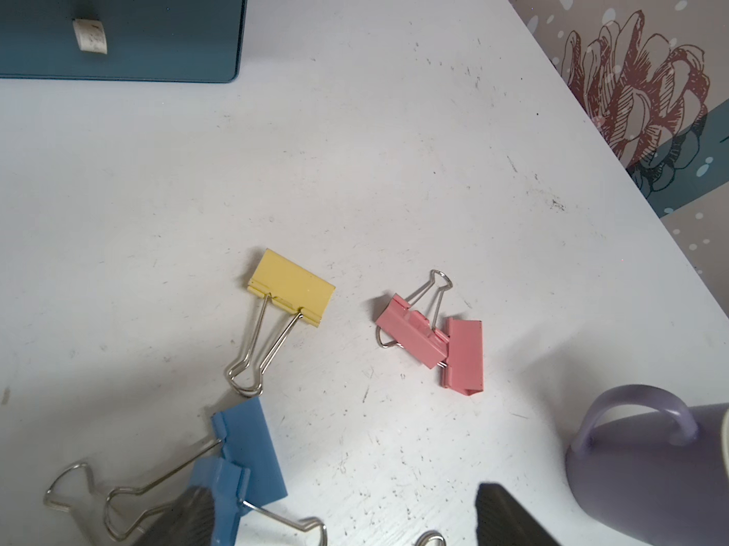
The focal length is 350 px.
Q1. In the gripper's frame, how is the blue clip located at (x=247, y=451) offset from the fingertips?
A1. Shift 0.052 metres left, 0.061 metres down and 0.068 metres forward.

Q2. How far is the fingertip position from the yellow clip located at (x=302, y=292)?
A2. That's about 0.143 metres.

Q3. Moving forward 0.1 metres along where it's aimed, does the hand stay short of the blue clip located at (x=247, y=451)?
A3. no

